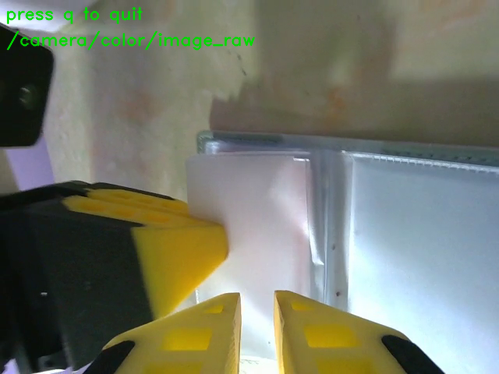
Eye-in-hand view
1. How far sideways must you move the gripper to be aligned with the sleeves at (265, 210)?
Right: 0.4 centimeters.
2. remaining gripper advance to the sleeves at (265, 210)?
3.6 centimeters.
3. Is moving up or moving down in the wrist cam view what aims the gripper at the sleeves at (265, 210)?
Up.
